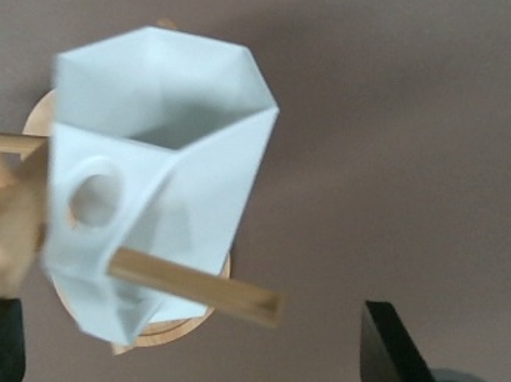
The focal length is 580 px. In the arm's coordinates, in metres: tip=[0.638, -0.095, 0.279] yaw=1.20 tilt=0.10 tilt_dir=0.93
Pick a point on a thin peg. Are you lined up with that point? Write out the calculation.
Thin peg: at (196, 287)
Where the gripper would land: (187, 271)
Gap right in the image ~ 0.002 m
Gap up in the image ~ 0.012 m (measured in the arm's xy plane; from this camera angle, the point appears below the landing spot)
Image right, in the arm's axes = (cos(yaw), sin(yaw)) = (cos(1.20), sin(1.20)) = (0.362, 0.932)
Image up, in the arm's axes = (-sin(yaw), cos(yaw)) = (-0.932, 0.362)
Move = gap right * image right + gap up * image up = 0.002 * (0.362, 0.932) + 0.012 * (-0.932, 0.362) = (-0.010, 0.006) m
Goal = tip + move = (0.638, -0.095) + (-0.010, 0.006) = (0.628, -0.089) m
Length of the move = sqrt((-0.010)**2 + 0.006**2) = 0.012 m
Lined up (within 0.02 m)? 0.012 < 0.02, so yes
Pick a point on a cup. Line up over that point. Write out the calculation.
Cup: at (157, 165)
Where the gripper would land: (187, 271)
Gap right in the image ~ -0.008 m
Gap up in the image ~ 0.046 m
Image right, in the arm's axes = (cos(yaw), sin(yaw)) = (cos(1.20), sin(1.20)) = (0.362, 0.932)
Image up, in the arm's axes = (-sin(yaw), cos(yaw)) = (-0.932, 0.362)
Move = gap right * image right + gap up * image up = -0.008 * (0.362, 0.932) + 0.046 * (-0.932, 0.362) = (-0.046, 0.009) m
Goal = tip + move = (0.638, -0.095) + (-0.046, 0.009) = (0.592, -0.086) m
Length of the move = sqrt((-0.046)**2 + 0.009**2) = 0.047 m
Lined up already (within 0.02 m)? 0.047 >= 0.02, so no
